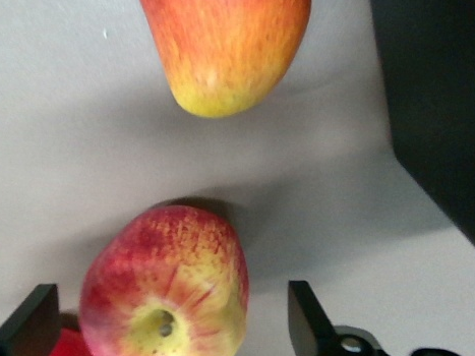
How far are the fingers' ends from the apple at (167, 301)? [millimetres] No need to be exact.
19
